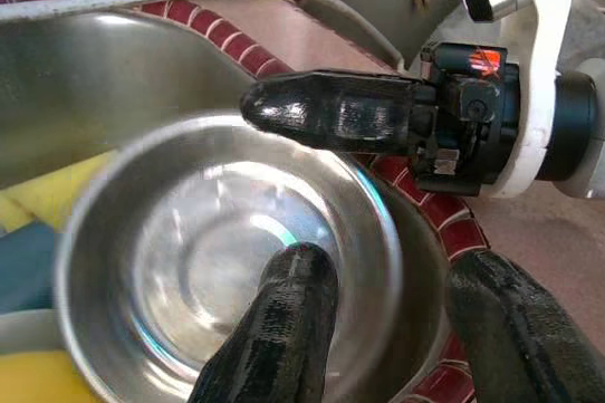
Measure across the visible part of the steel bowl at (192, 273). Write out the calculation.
Real size ≈ 12.8 cm
Edges: (56, 295), (397, 241)
Size in the image = √((397 - 56)² + (295 - 241)²) = 345 px
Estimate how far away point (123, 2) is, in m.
0.28
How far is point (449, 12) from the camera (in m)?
0.56
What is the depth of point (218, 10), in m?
0.30
